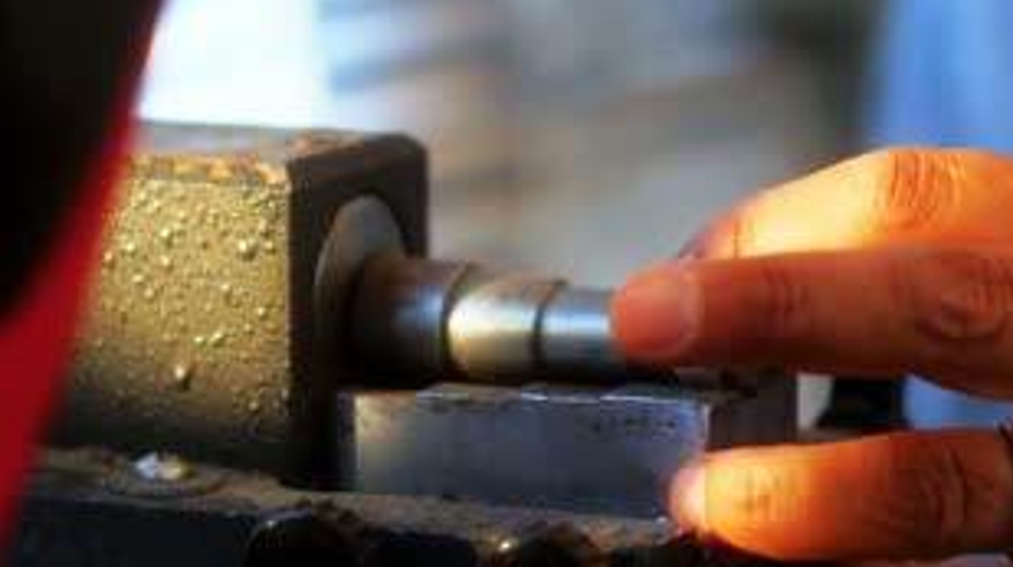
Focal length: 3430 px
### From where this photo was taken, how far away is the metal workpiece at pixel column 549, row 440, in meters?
The camera sees the metal workpiece at pixel column 549, row 440 at a depth of 0.53 meters.

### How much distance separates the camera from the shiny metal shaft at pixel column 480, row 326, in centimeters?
From the viewpoint of this photo, the shiny metal shaft at pixel column 480, row 326 is 54 centimeters away.

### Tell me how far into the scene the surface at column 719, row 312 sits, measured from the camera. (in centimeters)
In this image, the depth of the surface at column 719, row 312 is roughly 50 centimeters.

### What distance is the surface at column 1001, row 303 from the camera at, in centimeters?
The range from the camera to the surface at column 1001, row 303 is 52 centimeters.

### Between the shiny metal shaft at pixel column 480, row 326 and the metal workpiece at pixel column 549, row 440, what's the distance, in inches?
The metal workpiece at pixel column 549, row 440 lies at a distance from the shiny metal shaft at pixel column 480, row 326 of about 1 inch.

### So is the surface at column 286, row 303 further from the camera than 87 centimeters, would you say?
no

